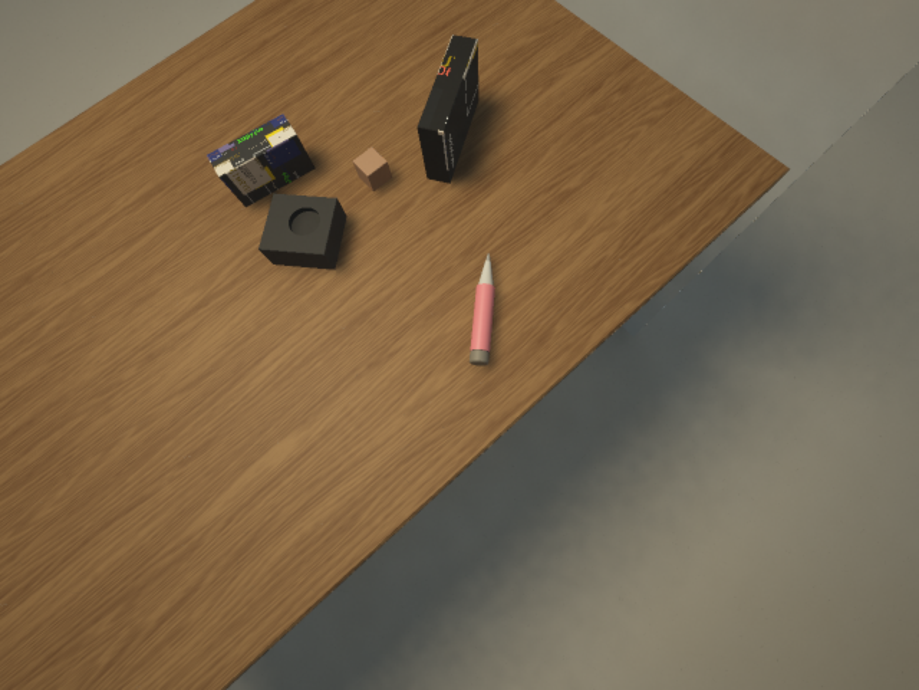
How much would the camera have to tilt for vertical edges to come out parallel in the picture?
About 73 degrees
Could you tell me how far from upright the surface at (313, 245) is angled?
About 89 degrees
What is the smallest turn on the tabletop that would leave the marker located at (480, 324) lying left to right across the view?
About 84 degrees
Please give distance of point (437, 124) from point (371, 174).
About 4 inches
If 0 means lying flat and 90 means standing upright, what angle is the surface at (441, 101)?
About 0 degrees
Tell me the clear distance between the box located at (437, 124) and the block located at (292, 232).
About 4 inches
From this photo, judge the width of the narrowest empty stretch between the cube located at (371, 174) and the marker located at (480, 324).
About 6 inches
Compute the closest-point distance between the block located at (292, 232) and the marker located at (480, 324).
About 6 inches
